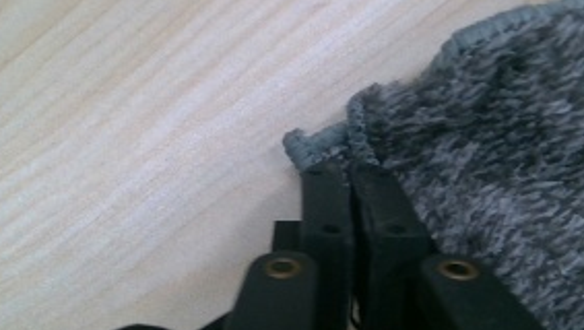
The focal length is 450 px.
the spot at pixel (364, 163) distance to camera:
3.9 inches.
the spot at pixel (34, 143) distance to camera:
5.2 inches.
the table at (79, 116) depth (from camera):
5.2 inches.
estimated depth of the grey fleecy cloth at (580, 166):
3.7 inches.
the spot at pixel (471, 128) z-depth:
3.9 inches.
